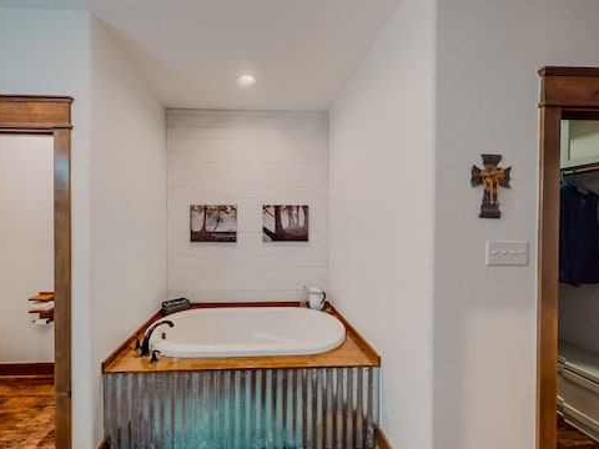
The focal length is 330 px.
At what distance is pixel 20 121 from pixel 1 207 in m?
1.69

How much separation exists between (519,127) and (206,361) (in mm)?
2048

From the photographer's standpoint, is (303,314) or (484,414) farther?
(303,314)

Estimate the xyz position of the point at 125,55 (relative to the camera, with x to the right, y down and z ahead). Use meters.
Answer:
(-1.17, -1.13, 2.07)

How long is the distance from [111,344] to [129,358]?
15 centimetres

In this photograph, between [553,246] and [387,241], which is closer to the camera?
[553,246]

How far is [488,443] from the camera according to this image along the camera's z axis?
1545 mm

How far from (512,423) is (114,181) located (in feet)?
7.91

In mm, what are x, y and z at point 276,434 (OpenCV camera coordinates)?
(-147, 1254, 1945)

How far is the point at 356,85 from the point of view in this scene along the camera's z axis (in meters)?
2.46

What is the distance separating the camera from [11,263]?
2674 millimetres

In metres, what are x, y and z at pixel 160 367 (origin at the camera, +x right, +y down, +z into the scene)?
(-0.83, 0.85, 1.87)

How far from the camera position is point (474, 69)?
1.53m

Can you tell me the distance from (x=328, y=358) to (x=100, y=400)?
1355mm

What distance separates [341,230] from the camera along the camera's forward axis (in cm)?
290

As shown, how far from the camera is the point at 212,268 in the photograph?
3168mm

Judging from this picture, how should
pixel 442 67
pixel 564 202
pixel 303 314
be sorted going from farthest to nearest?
pixel 303 314, pixel 564 202, pixel 442 67

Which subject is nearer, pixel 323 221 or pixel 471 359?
pixel 471 359

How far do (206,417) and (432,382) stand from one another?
49.9 inches

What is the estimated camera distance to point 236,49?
207 centimetres

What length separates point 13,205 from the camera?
2.66m

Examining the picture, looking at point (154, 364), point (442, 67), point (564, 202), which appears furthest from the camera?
point (564, 202)

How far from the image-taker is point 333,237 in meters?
3.15
